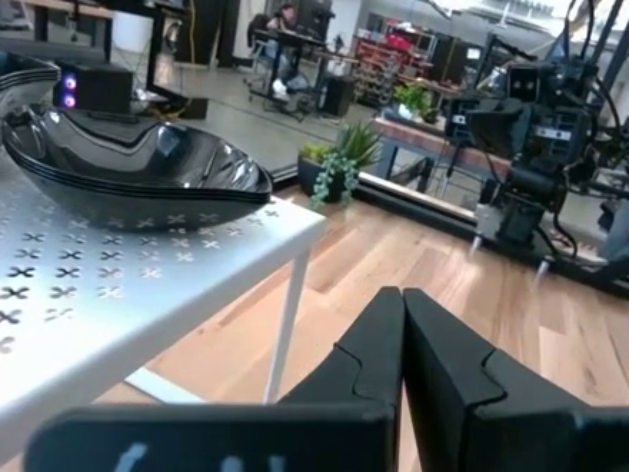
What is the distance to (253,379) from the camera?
1.084 ft

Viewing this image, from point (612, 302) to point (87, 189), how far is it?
0.647 meters

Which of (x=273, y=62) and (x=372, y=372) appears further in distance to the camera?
(x=273, y=62)

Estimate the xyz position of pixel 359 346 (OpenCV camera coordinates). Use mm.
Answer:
(7, 18, 74)

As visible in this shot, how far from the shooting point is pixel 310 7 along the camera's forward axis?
388.3cm

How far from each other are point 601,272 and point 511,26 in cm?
344.5

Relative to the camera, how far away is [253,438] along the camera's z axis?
35 millimetres

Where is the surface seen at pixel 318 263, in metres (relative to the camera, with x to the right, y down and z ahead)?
(0.005, 0.030, 0.508)

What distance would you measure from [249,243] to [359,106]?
397.2cm

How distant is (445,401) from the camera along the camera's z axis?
6.8cm

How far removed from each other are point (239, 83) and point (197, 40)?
0.489 m

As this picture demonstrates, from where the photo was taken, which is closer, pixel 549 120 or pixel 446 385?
pixel 446 385

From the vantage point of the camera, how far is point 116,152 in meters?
0.229

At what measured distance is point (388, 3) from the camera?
3.670 meters

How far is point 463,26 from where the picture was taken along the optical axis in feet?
11.590

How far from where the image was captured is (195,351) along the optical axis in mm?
345

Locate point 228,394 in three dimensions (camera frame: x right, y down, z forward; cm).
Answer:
(-5.6, 10.4, 31.4)

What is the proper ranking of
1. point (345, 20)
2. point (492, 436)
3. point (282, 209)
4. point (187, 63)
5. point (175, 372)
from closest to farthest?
point (492, 436) < point (282, 209) < point (175, 372) < point (345, 20) < point (187, 63)

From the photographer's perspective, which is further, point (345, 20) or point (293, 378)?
point (345, 20)

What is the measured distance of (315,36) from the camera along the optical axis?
12.920 feet

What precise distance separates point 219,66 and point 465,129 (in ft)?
12.994

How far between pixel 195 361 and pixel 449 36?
375.8 cm

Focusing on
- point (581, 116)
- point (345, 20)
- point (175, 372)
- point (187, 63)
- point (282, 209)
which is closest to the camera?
point (282, 209)
